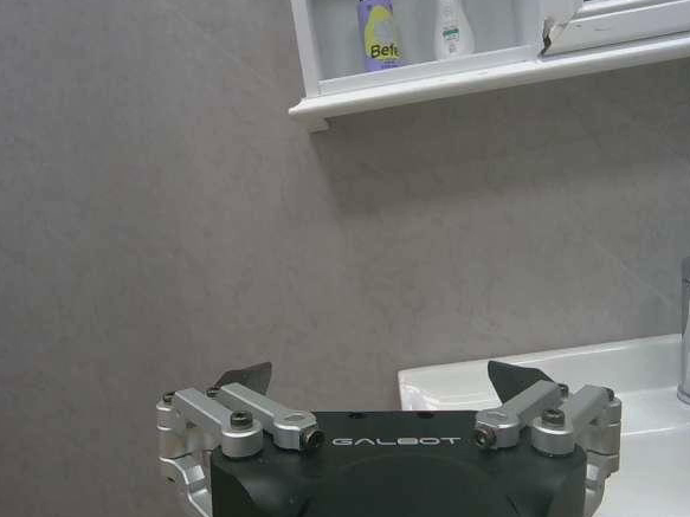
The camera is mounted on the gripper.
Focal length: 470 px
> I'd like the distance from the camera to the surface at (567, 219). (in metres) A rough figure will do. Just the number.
0.64
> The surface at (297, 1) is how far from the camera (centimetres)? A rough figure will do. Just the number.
51
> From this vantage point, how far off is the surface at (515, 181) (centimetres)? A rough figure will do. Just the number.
64
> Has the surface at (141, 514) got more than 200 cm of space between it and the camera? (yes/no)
No.
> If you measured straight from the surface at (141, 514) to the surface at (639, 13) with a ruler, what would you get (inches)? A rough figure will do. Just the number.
39
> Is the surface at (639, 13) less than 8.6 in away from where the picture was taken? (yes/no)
No.
